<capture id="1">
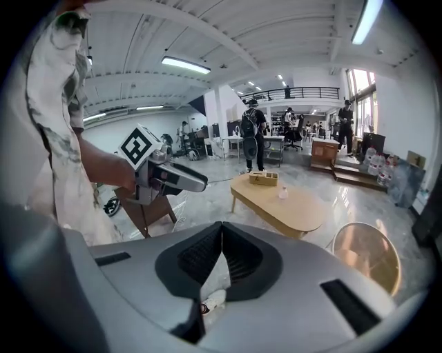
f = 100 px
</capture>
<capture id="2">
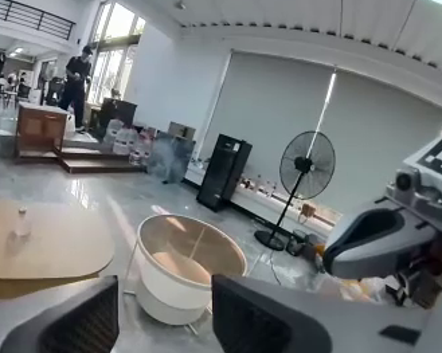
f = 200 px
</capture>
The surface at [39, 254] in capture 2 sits 0.52 m from the camera.
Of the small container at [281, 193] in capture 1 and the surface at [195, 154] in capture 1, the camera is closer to the small container at [281, 193] in capture 1.
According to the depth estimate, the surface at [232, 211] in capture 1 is 1.43 m from the camera.
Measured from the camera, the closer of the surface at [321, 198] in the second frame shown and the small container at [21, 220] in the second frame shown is the small container at [21, 220] in the second frame shown.
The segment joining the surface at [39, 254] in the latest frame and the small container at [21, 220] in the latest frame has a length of 0.16 m.
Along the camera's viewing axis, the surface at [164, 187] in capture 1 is 0.21 m out.
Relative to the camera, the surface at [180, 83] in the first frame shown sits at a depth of 2.59 m.
